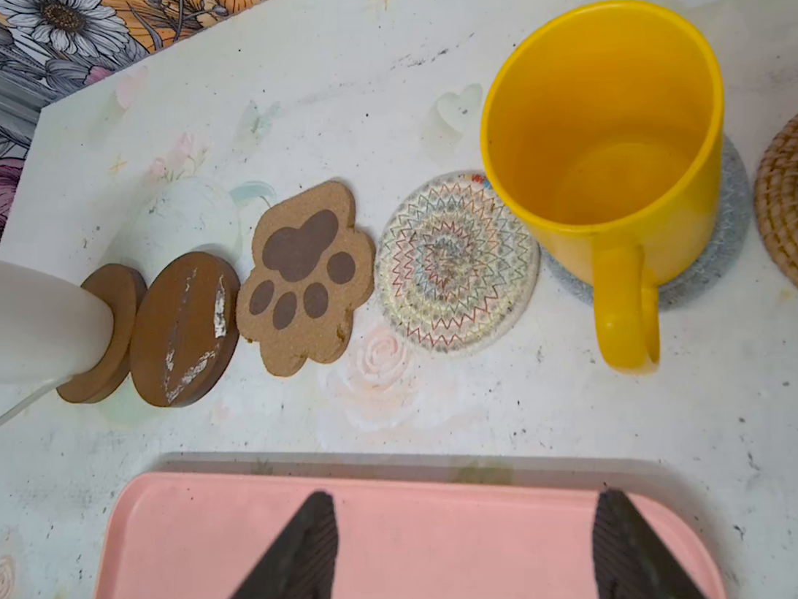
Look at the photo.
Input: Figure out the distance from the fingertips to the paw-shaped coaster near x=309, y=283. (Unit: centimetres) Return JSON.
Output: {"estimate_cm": 25.8}
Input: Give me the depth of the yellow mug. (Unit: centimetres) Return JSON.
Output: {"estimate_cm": 21.8}
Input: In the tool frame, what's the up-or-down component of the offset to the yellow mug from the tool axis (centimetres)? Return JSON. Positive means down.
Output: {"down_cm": -4.1}
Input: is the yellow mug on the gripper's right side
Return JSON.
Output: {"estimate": true}
